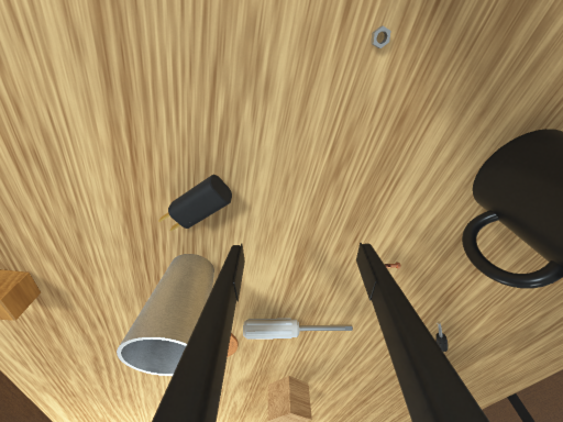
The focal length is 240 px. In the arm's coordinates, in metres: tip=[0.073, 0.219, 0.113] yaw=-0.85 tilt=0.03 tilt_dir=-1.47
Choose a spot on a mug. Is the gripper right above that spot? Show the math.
Mug: at (522, 204)
Spot straight below the gripper: (292, 188)
Error right in the picture ≈ 0.157 m
Error up in the picture ≈ 0.010 m (measured in the arm's xy plane; from this camera angle, the point appears below the landing spot)
Picture right, in the arm's axes = (cos(yaw), sin(yaw)) = (cos(-0.85), sin(-0.85)) = (0.660, -0.751)
Picture up, in the arm's axes = (-sin(yaw), cos(yaw)) = (0.751, 0.660)
Move = error right × picture right + error up × picture up = 0.157 × (0.660, -0.751) + 0.010 × (0.751, 0.660) = (0.111, -0.111) m
Goal = tip + move = (0.073, 0.219) + (0.111, -0.111) = (0.184, 0.108) m
Length of the move = √(0.111² + (-0.111)²) = 0.157 m
Lined up (within 0.02 m)? 0.157 ≥ 0.02, so no
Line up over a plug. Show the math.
Plug: at (199, 202)
Spot straight below the gripper: (292, 188)
Error right in the picture ≈ -0.075 m
Error up in the picture ≈ 0.002 m
Picture right, in the arm's axes = (cos(yaw), sin(yaw)) = (cos(-0.85), sin(-0.85)) = (0.660, -0.751)
Picture up, in the arm's axes = (-sin(yaw), cos(yaw)) = (0.751, 0.660)
Move = error right × picture right + error up × picture up = -0.075 × (0.660, -0.751) + 0.002 × (0.751, 0.660) = (-0.048, 0.058) m
Goal = tip + move = (0.073, 0.219) + (-0.048, 0.058) = (0.025, 0.277) m
Length of the move = √((-0.048)² + 0.058²) = 0.075 m
Lined up to begin with (within 0.02 m)? 0.075 ≥ 0.02, so no
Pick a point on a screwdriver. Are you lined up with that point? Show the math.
Screwdriver: at (282, 328)
Spot straight below the gripper: (292, 188)
Error right in the picture ≈ -0.012 m
Error up in the picture ≈ -0.197 m
Picture right, in the arm's axes = (cos(yaw), sin(yaw)) = (cos(-0.85), sin(-0.85)) = (0.660, -0.751)
Picture up, in the arm's axes = (-sin(yaw), cos(yaw)) = (0.751, 0.660)
Move = error right × picture right + error up × picture up = -0.012 × (0.660, -0.751) + (-0.197) × (0.751, 0.660) = (-0.156, -0.121) m
Goal = tip + move = (0.073, 0.219) + (-0.156, -0.121) = (-0.083, 0.098) m
Length of the move = √((-0.156)² + (-0.121)²) = 0.197 m
Lined up (within 0.02 m)? 0.197 ≥ 0.02, so no
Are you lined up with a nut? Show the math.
Nut: at (385, 40)
Spot straight below the gripper: (292, 188)
Error right in the picture ≈ 0.055 m
Error up in the picture ≈ 0.105 m
Picture right, in the arm's axes = (cos(yaw), sin(yaw)) = (cos(-0.85), sin(-0.85)) = (0.660, -0.751)
Picture up, in the arm's axes = (-sin(yaw), cos(yaw)) = (0.751, 0.660)
Move = error right × picture right + error up × picture up = 0.055 × (0.660, -0.751) + 0.105 × (0.751, 0.660) = (0.115, 0.028) m
Goal = tip + move = (0.073, 0.219) + (0.115, 0.028) = (0.188, 0.247) m
Length of the move = √(0.115² + 0.028²) = 0.118 m
Lined up (within 0.02 m)? 0.118 ≥ 0.02, so no
